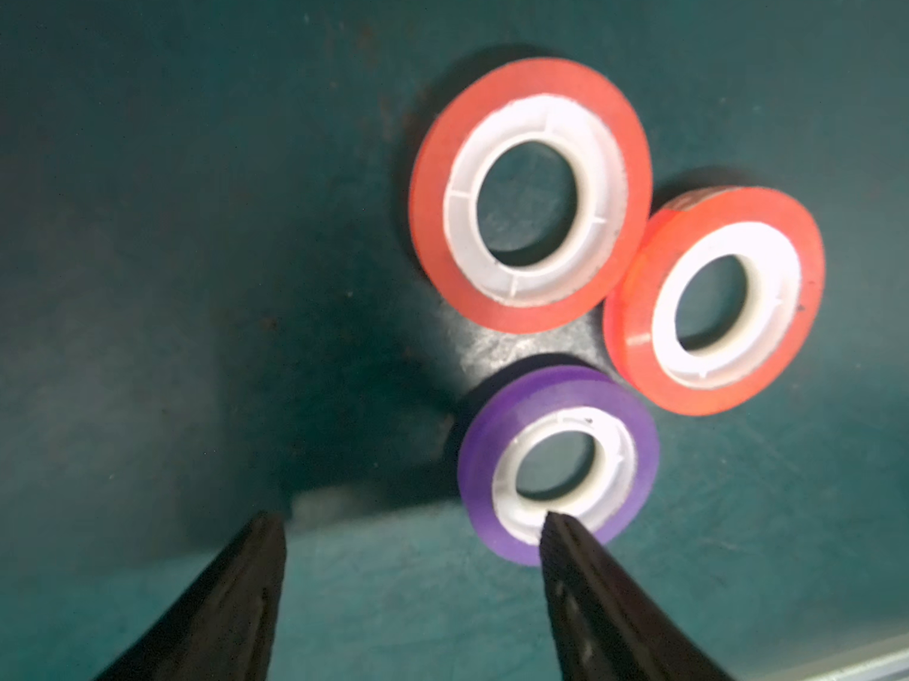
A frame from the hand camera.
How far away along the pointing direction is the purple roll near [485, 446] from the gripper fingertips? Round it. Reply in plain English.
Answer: Something like 1 cm.
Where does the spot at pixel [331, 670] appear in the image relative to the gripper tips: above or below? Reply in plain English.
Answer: In the image, the spot at pixel [331, 670] is below the gripper tips.
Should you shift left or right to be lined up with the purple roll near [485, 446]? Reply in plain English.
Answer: My answer: right.
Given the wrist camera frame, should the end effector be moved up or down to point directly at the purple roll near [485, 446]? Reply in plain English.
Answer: Should be up.
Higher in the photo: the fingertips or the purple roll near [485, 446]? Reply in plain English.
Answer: The purple roll near [485, 446] is higher in the photo.
